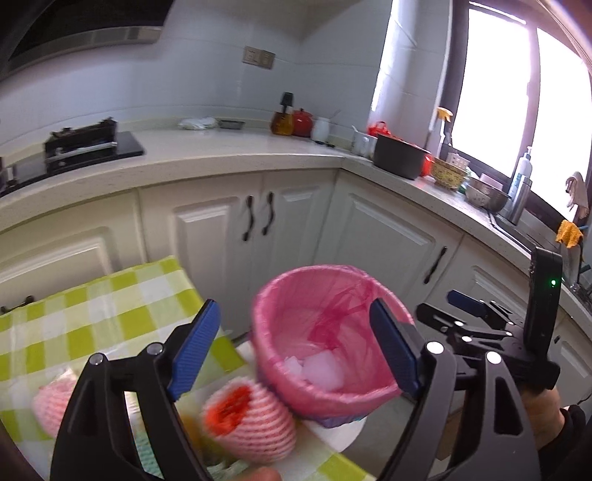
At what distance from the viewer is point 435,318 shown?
0.17m

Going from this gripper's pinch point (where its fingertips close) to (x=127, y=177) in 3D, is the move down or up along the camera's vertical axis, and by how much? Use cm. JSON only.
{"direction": "up", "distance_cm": 14.1}

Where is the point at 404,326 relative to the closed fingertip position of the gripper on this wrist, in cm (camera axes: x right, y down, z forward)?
(4.9, 0.3, -4.1)

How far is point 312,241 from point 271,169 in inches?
15.55

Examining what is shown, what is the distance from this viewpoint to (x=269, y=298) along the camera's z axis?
1.039 feet

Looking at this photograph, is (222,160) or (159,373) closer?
(159,373)

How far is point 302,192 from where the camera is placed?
675mm

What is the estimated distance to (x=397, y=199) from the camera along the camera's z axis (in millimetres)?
601

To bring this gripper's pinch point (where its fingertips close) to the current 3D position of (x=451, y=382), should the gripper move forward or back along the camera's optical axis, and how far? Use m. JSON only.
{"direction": "back", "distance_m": 0.076}

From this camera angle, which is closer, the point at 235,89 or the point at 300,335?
the point at 300,335

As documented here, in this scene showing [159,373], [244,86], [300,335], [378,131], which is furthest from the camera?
[244,86]

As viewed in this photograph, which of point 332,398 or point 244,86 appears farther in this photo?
point 244,86

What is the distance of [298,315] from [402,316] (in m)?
0.20

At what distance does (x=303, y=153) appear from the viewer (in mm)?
551

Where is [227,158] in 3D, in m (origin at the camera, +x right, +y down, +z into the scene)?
(-0.130, -0.165, 0.407)

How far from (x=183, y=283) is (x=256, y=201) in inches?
10.87

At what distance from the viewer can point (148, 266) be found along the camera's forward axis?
0.39 metres

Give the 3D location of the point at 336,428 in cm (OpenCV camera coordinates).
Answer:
(7.9, 34.8, 32.0)

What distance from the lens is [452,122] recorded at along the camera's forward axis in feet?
2.87

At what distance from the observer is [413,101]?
90.0 centimetres

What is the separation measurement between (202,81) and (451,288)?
3.885 feet

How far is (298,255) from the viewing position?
2.732 feet

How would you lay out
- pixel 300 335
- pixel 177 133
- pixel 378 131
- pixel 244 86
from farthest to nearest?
1. pixel 244 86
2. pixel 378 131
3. pixel 177 133
4. pixel 300 335

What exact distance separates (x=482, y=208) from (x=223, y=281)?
0.98 m

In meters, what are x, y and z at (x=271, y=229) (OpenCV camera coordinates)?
(-0.067, -0.040, 0.657)

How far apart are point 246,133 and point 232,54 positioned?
43.9 cm

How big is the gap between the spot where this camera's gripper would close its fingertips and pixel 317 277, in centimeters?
26.0
